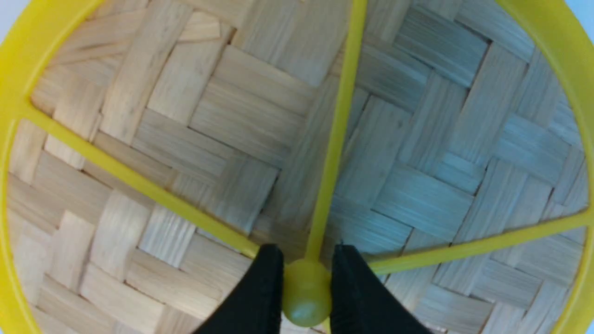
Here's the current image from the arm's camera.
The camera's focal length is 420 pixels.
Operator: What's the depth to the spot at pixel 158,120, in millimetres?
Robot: 136 millimetres.
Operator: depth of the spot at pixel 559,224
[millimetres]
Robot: Somewhere near 143 millimetres.
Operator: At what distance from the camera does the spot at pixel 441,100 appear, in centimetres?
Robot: Maybe 13.9 centimetres.
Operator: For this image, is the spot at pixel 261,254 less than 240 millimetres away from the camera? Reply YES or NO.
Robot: YES.
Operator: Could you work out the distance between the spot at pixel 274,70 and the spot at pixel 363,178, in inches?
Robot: They're about 1.8 inches apart.
